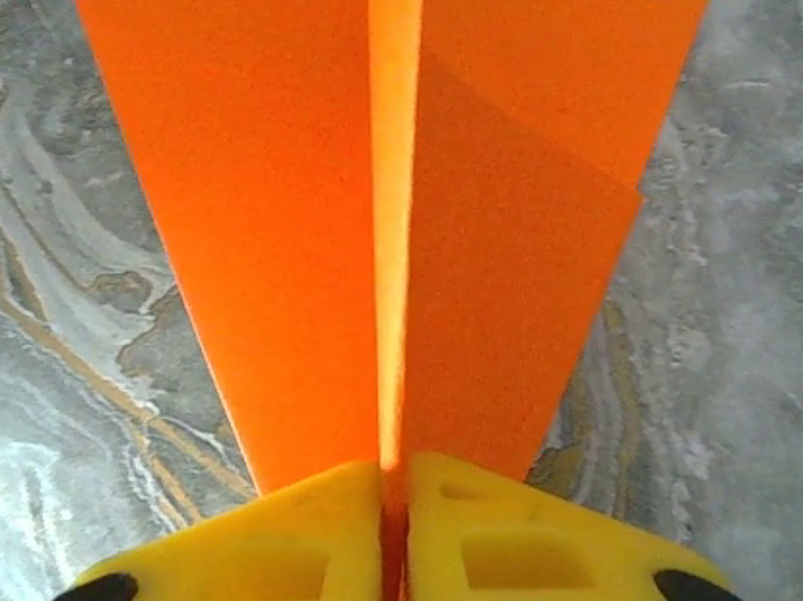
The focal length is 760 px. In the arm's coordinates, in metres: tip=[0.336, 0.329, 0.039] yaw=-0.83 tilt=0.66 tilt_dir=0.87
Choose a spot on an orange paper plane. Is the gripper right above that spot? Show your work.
Orange paper plane: pixel (522, 31)
Where the gripper would land: (409, 472)
Gap right in the picture ≈ 0.018 m
Gap up in the picture ≈ 0.063 m
Picture right, in the arm's axes = (cos(yaw), sin(yaw)) = (cos(-0.83), sin(-0.83)) = (0.675, -0.738)
Picture up, in the arm's axes = (-sin(yaw), cos(yaw)) = (0.738, 0.675)
Move = gap right * picture right + gap up * picture up = 0.018 * (0.675, -0.738) + 0.063 * (0.738, 0.675) = (0.059, 0.029) m
New position = tip + move = (0.336, 0.329) + (0.059, 0.029) = (0.395, 0.358) m
Distance to move = sqrt(0.059^2 + 0.029^2) = 0.066 m
Lined up (within 0.02 m)? 0.066 >= 0.02, so no
